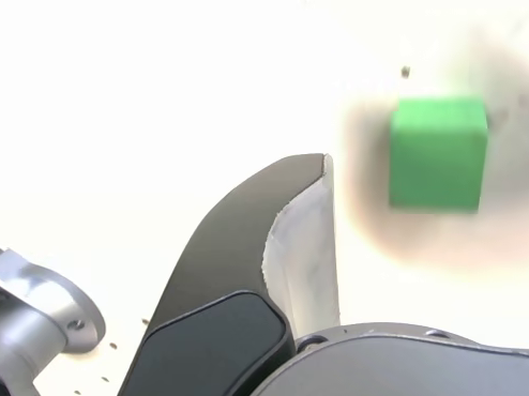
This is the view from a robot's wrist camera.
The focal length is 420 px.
Query: Determine whether the green cube at column 439, row 135 is narrower than 2 centimetres.
a: Yes
b: No
Result: b
Query: I want to know how far the green cube at column 439, row 135 is from the camera.
a: 17.1 centimetres
b: 6.6 centimetres
c: 10.6 centimetres
Result: a
